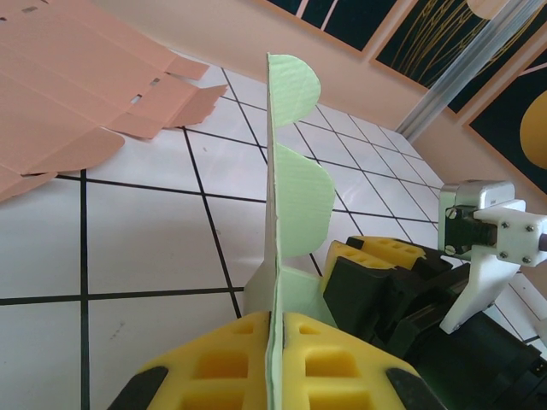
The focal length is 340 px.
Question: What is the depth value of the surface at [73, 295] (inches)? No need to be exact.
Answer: 8

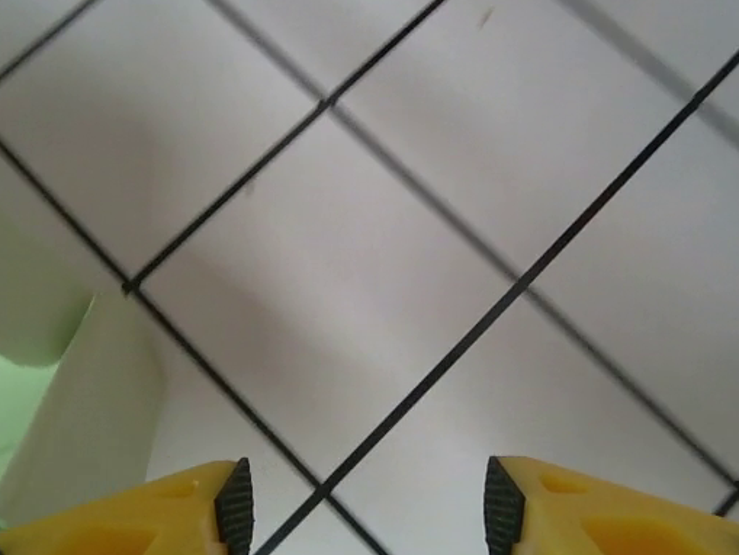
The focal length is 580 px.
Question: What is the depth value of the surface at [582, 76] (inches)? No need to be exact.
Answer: 9

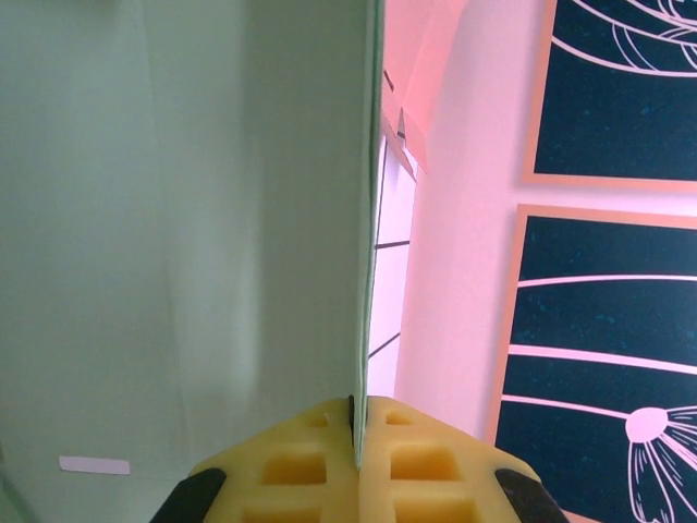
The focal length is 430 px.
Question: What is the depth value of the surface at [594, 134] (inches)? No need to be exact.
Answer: 16

